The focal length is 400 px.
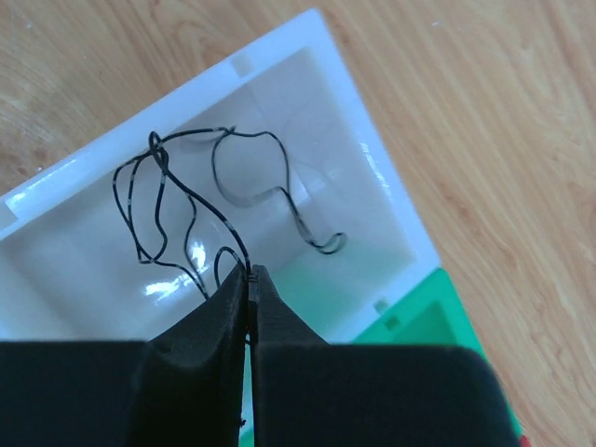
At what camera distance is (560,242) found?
0.340 metres

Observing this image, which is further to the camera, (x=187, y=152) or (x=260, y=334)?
(x=187, y=152)

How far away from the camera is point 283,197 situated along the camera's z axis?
0.230 m

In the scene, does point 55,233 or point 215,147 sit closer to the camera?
point 55,233

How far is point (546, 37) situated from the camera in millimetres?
297

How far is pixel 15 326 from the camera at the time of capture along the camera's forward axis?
14.9 cm

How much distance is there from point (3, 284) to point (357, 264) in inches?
6.14

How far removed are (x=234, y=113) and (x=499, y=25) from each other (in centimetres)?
19.8

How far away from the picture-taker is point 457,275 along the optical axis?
0.298 m

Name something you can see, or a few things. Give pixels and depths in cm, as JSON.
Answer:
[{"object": "white bin", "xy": [109, 158], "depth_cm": 12.2}, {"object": "green bin", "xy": [426, 317], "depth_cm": 18.5}]

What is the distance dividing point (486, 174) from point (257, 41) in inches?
8.61

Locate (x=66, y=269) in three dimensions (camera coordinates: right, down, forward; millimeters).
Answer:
(-113, 23, 187)

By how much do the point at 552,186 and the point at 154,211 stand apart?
0.982 ft

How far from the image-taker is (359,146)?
15.9cm

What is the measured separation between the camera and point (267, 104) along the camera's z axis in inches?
8.04

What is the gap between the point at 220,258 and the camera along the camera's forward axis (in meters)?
0.220

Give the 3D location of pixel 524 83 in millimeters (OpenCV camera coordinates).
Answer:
(161, -100, 296)

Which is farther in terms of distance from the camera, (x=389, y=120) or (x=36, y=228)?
(x=389, y=120)
